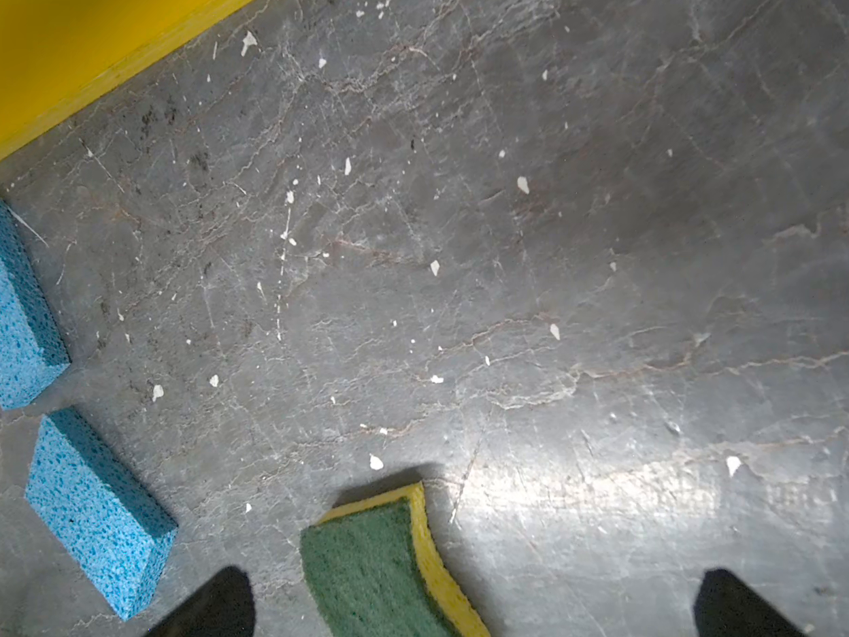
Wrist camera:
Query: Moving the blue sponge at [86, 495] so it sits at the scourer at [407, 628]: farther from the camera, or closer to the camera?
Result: closer
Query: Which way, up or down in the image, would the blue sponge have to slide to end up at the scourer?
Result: down
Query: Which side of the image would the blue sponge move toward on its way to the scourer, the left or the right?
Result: right
